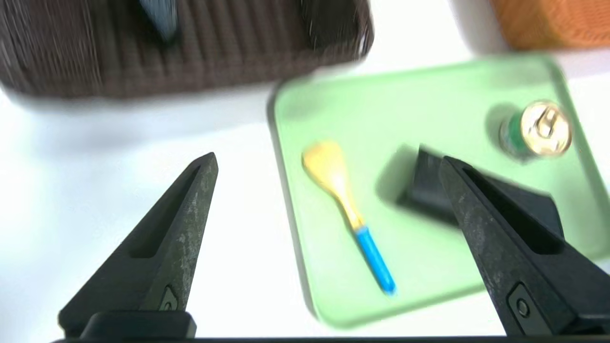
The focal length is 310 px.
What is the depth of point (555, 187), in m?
0.373
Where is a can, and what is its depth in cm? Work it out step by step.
Pixel: (536, 130)
Endpoints: (531, 104), (538, 156)
Size in the image = √((538 − 531)² + (156 − 104)²) = 52 px
True size ≈ 6.1 cm
Distance = focal length × true size / size in the image = 310 × 6.1 / 52 = 36.4 cm
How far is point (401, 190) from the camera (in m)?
0.345
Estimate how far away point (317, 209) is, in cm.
32.8
